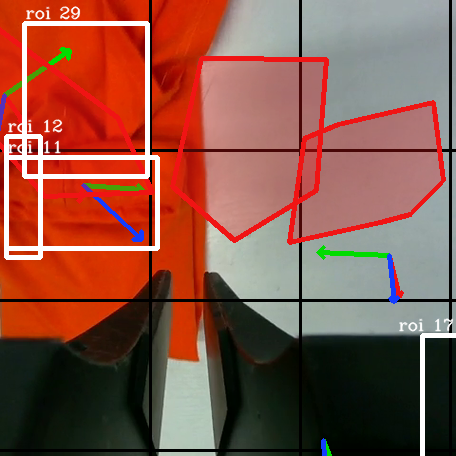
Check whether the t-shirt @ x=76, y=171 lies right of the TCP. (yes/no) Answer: No
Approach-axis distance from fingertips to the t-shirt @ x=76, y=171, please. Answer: 10 centimetres
